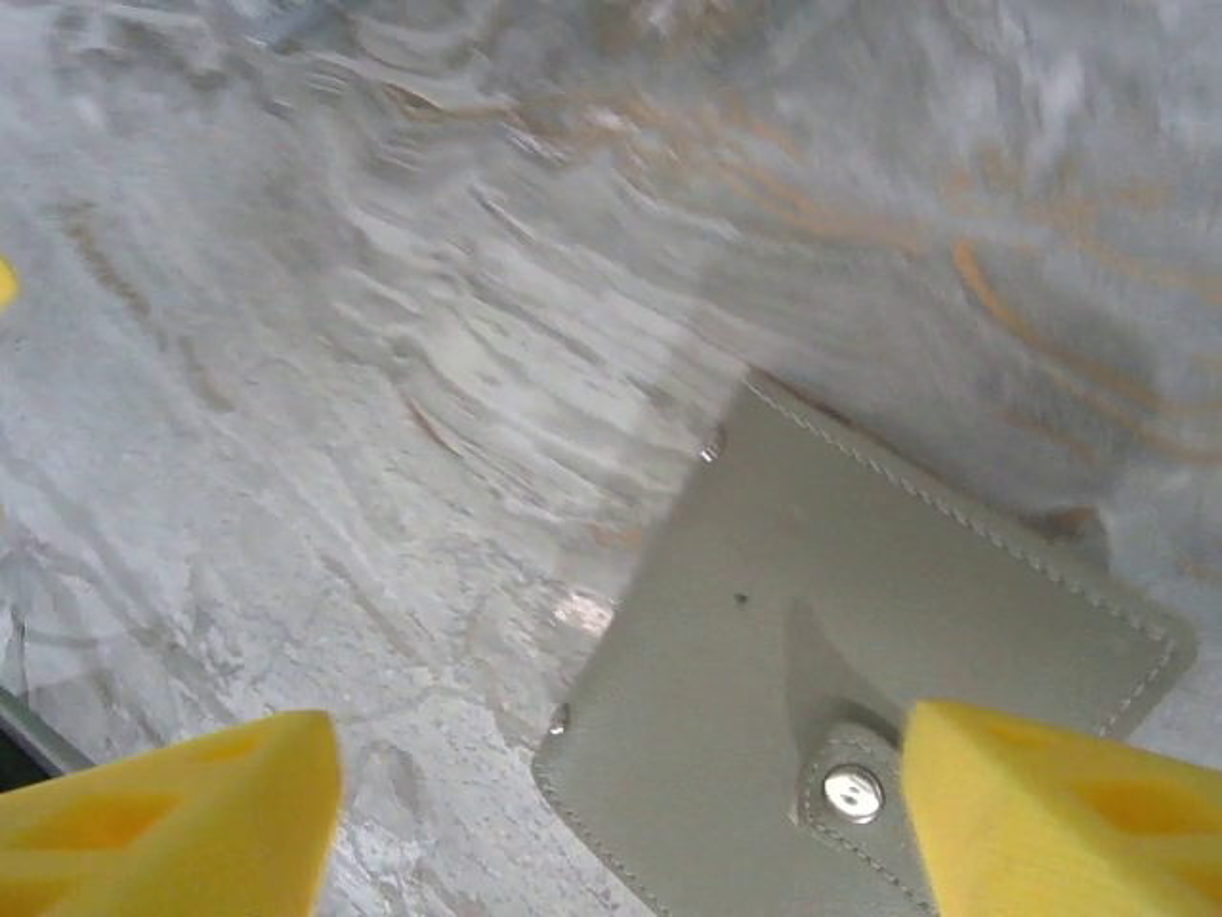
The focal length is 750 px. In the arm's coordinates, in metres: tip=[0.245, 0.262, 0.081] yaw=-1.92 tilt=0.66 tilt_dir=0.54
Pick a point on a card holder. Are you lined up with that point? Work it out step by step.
Card holder: at (860, 650)
Where the gripper would land, going straight down: (761, 639)
Gap right in the picture ≈ 0.017 m
Gap up in the picture ≈ 0.000 m
Picture right, in the arm's axes = (cos(yaw), sin(yaw)) = (cos(-1.92), sin(-1.92)) = (-0.342, -0.940)
Picture up, in the arm's axes = (-sin(yaw), cos(yaw)) = (0.940, -0.342)
Move = gap right × picture right + gap up × picture up = 0.017 × (-0.342, -0.940) + 0.000 × (0.940, -0.342) = (-0.006, -0.016) m
Target = tip + move = (0.245, 0.262) + (-0.006, -0.016) = (0.239, 0.246) m
Distance to move = √((-0.006)² + (-0.016)²) = 0.017 m
Lined up (within 0.02 m)? 0.017 < 0.02, so yes
